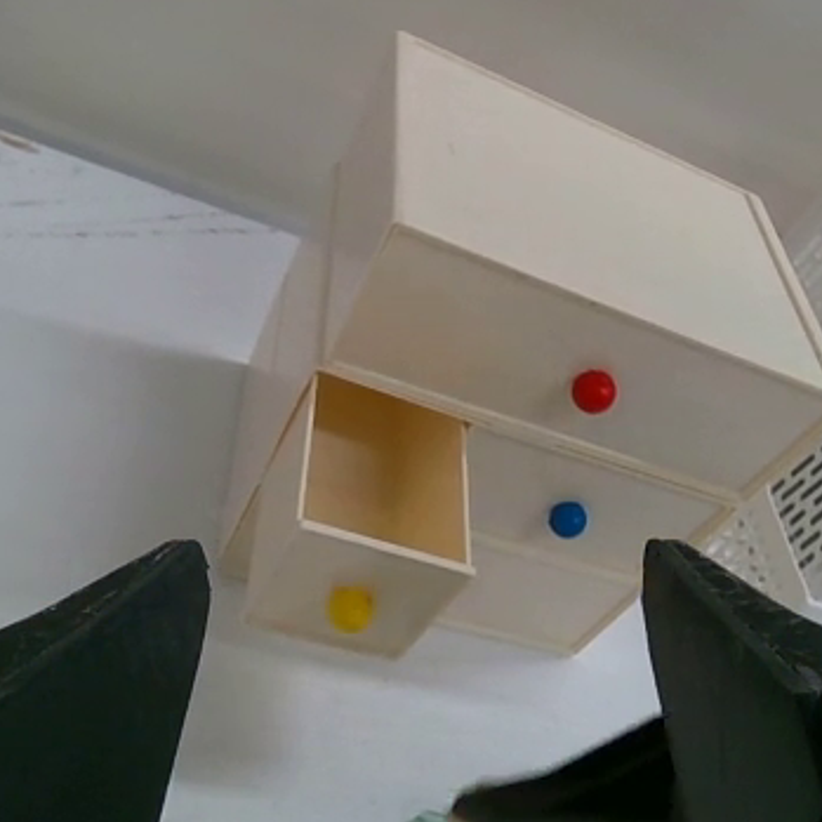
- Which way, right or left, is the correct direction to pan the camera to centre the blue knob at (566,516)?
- right
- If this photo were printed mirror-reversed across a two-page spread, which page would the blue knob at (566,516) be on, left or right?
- left
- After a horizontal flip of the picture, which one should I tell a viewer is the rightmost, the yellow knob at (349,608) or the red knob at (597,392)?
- the yellow knob
